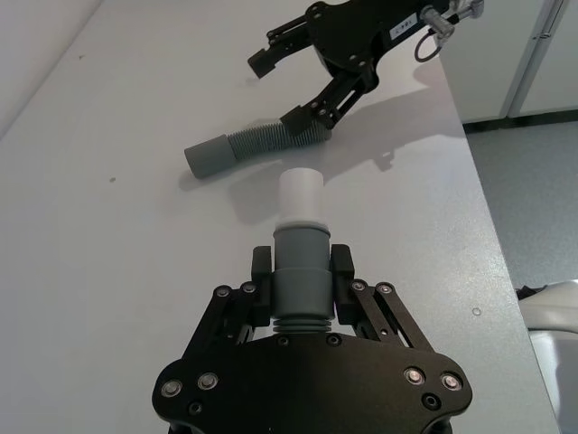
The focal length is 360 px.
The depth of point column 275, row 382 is 10.3 centimetres.
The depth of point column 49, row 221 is 27.9 centimetres.
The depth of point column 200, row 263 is 24.4 centimetres.
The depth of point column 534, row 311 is 58.6 centimetres.
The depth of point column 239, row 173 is 28.8 centimetres.
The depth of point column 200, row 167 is 27.7 centimetres.
